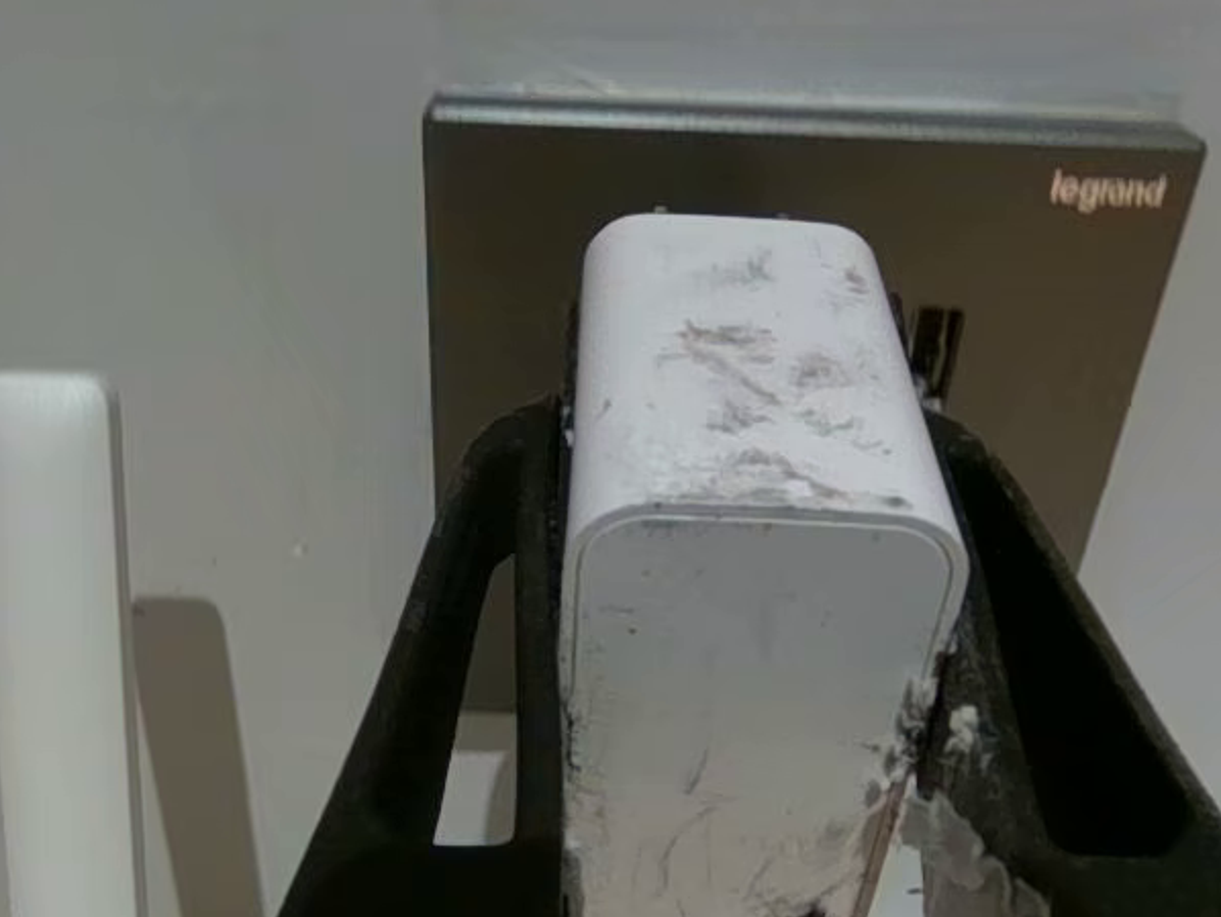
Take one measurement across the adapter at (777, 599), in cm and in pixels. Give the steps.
True size ≈ 3.1 cm
Opposite edges: (562, 589), (961, 608)
Size in pixels = √((961 - 562)² + (608 - 589)²) = 399 px
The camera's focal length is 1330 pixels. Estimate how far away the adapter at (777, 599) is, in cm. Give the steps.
Distance = focal length × true size / size in pixels = 1330 × 3.1 / 399 = 10.3 cm
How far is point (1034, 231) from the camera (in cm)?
15.5
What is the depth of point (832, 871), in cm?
12.0
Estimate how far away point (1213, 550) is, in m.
0.189
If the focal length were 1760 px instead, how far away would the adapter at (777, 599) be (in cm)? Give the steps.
Distance = focal length × true size / size in pixels = 1760 × 3.1 / 399 = 13.7 cm
